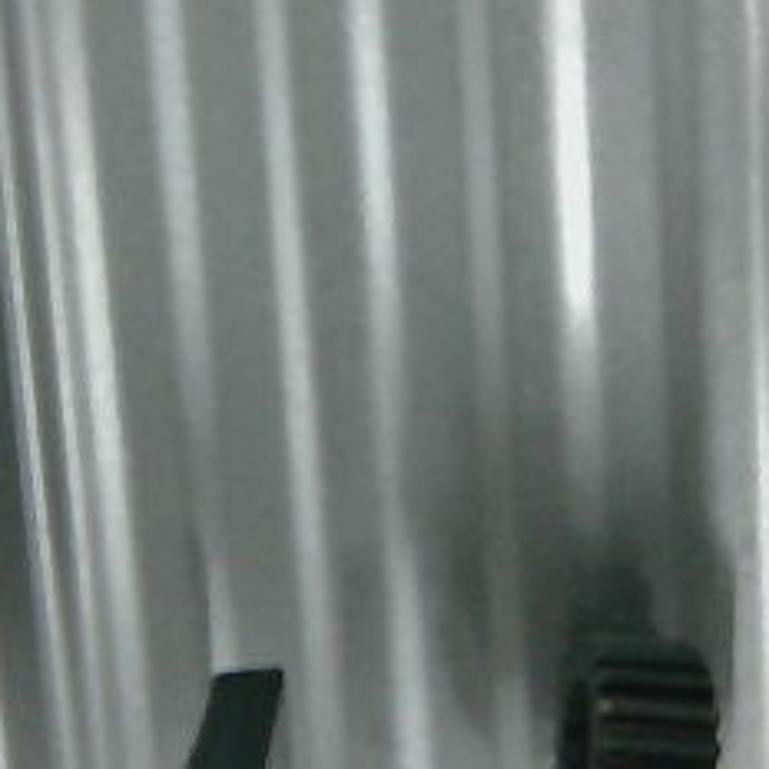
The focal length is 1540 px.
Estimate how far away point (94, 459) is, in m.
0.161
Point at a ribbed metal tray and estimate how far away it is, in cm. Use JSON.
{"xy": [575, 14], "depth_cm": 15.4}
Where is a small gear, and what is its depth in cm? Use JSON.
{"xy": [641, 710], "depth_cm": 15.1}
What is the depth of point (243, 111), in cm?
15.6
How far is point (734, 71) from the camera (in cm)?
15.5
